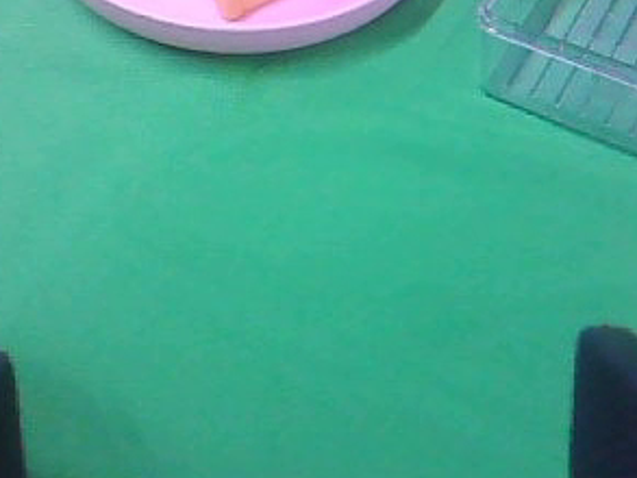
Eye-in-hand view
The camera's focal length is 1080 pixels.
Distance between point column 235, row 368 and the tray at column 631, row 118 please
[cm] 18.8 cm
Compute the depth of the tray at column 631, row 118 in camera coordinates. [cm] 44.0 cm
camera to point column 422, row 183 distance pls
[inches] 17.2 in
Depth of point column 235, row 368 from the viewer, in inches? 15.4 in
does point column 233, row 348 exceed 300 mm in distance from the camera yes
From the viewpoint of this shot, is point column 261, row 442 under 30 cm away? no
